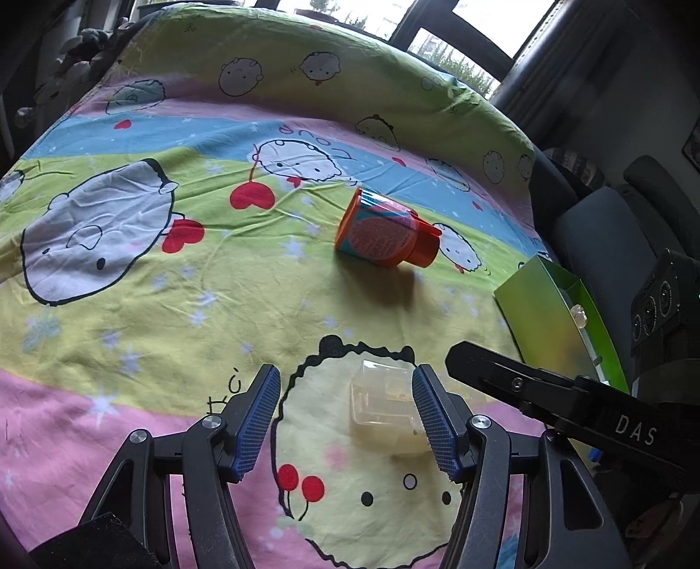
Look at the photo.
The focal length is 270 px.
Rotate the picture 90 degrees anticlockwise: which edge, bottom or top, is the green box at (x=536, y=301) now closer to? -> top
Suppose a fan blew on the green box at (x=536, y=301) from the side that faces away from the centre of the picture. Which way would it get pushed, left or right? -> left
